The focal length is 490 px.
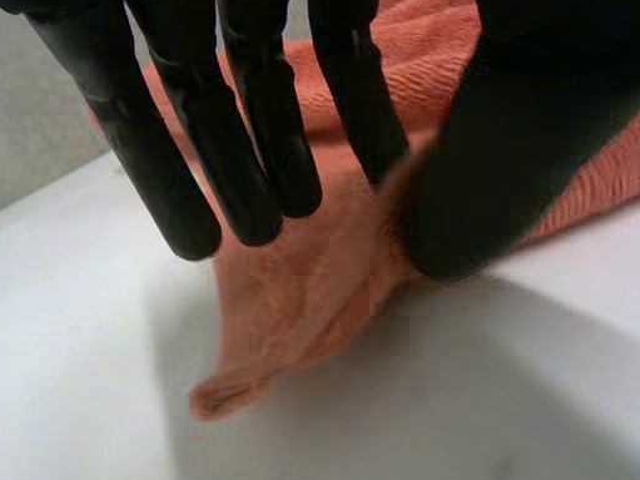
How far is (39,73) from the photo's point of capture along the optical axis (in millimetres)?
538

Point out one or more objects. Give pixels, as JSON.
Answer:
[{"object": "towel", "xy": [292, 293]}]

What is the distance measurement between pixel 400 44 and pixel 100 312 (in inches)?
7.57

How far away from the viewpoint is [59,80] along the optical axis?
1.795 feet

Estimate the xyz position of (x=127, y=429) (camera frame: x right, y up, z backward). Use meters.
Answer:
(-0.053, -0.052, -0.134)

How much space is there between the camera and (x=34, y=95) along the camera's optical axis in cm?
54.3

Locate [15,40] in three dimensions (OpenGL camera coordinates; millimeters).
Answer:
(-316, 207, -521)

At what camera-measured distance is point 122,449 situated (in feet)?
0.419

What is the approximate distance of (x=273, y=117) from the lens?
139 mm

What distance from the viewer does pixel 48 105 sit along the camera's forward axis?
55.0cm

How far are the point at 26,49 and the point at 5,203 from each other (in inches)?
6.71

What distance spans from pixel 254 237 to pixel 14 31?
1.756ft

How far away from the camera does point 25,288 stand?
27.4 centimetres

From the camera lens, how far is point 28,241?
1.197 feet

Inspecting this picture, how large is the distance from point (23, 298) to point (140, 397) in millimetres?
158
